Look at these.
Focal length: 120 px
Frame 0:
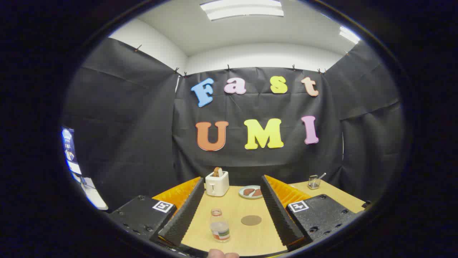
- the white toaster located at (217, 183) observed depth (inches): 26
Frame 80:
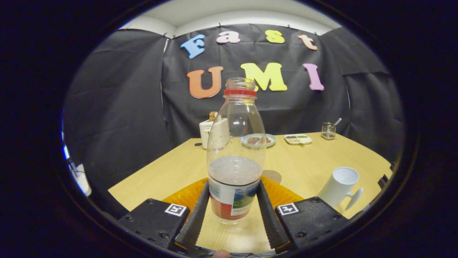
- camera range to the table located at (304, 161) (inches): 14
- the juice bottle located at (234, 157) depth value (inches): 4
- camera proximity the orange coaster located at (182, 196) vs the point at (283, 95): orange coaster located at (182, 196)
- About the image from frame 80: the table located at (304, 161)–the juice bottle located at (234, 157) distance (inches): 15
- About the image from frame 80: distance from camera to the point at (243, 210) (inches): 4
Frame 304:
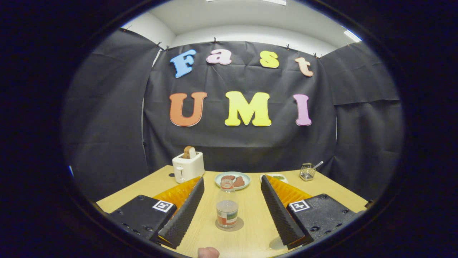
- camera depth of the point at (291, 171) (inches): 26
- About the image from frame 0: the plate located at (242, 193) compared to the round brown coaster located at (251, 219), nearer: round brown coaster
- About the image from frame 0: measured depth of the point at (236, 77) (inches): 49
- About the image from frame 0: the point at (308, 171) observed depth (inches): 34
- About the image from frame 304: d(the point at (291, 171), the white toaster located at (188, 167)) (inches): 25
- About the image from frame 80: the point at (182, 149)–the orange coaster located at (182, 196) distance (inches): 24
